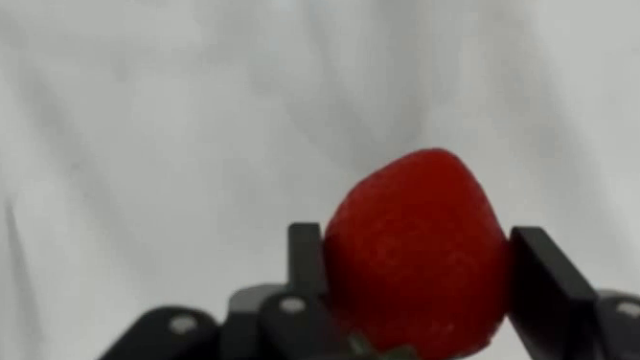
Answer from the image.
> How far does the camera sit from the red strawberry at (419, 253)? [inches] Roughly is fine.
6in.
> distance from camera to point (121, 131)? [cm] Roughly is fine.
21cm.
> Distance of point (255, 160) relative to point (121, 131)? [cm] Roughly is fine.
4cm.
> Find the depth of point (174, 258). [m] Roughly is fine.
0.23m.
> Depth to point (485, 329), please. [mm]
158mm.
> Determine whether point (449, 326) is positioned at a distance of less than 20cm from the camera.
Yep.
